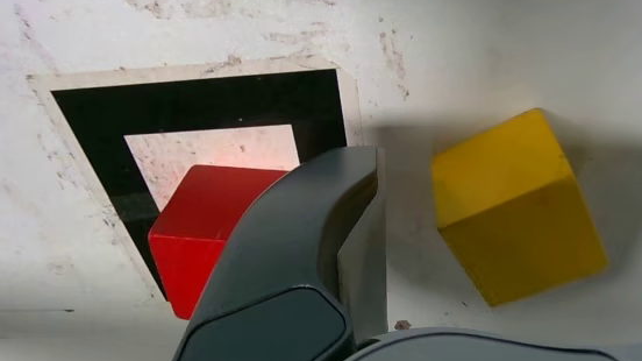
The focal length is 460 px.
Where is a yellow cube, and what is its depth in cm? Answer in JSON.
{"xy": [515, 223], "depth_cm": 13.1}
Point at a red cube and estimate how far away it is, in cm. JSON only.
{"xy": [187, 238], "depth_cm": 13.9}
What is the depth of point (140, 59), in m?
0.15
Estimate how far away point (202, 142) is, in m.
0.16
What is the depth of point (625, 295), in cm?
20.6
